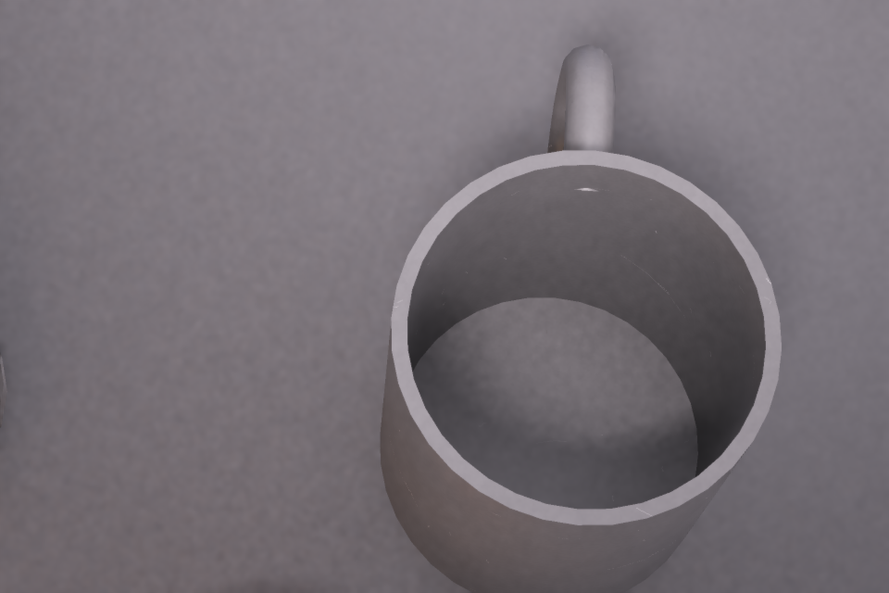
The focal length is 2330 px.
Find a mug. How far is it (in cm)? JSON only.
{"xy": [572, 362], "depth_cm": 52.5}
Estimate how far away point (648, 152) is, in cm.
54.6
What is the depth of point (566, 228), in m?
0.484
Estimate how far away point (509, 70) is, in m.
0.550
